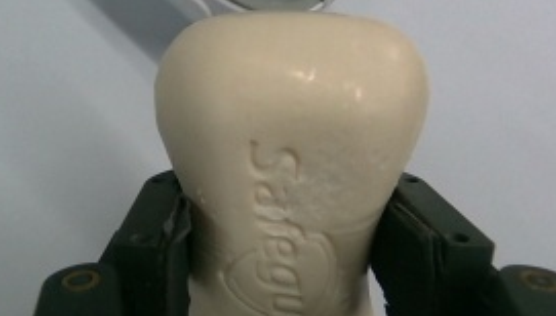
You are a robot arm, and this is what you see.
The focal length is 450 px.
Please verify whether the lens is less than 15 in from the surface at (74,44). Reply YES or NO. YES
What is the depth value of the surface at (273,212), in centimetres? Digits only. 8.0
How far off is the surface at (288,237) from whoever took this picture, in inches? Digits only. 3.2
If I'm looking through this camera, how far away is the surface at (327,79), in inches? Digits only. 2.9
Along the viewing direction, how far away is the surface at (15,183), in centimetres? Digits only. 17.8
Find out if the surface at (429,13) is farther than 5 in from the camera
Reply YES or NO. YES
